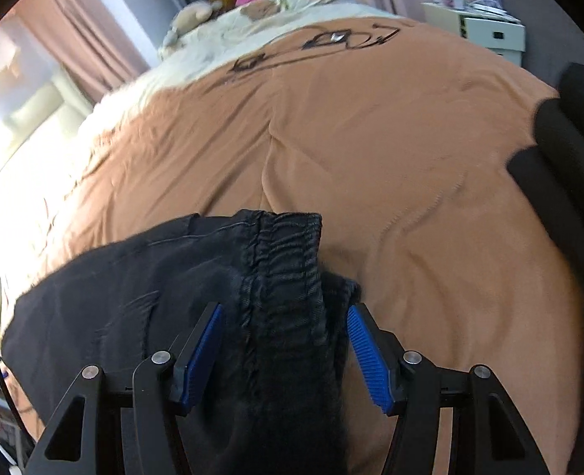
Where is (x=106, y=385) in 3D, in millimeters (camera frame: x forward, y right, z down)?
(57, -57, 46)

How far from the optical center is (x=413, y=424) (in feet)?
0.15

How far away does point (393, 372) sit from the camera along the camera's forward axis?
6.8 centimetres

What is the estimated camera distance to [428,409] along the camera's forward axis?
51mm

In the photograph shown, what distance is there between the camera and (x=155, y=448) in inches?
1.49

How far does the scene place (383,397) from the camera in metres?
0.07

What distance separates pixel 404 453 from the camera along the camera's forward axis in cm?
3.9

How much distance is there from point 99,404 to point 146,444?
0.02 meters

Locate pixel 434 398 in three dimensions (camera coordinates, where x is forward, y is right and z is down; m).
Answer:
(0.054, 0.039, 0.043)

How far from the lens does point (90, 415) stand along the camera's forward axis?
0.135ft

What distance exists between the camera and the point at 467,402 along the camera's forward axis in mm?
53
